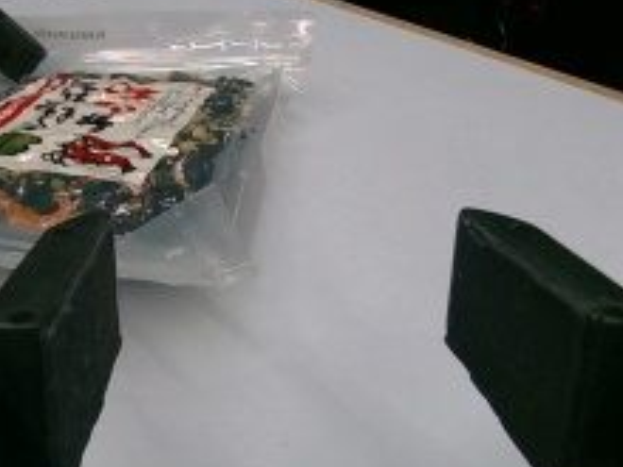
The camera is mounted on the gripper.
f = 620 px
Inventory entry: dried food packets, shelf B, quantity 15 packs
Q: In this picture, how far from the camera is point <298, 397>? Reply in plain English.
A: From the look of it, point <298, 397> is 193 mm from the camera.
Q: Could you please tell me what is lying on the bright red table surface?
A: The table surface is actually white or pale grey, not red, and a clear plastic bag is lying on it.
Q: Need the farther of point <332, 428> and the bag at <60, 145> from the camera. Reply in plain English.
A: In terms of distance to the camera, between point <332, 428> and the bag at <60, 145> the larger belongs to the bag at <60, 145>.
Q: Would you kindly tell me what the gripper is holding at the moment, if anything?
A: The gripper's jaws are open and do not appear to be holding anything.
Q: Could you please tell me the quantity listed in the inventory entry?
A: 15 packs
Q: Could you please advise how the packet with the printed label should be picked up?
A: Gently, by pinching an edge.
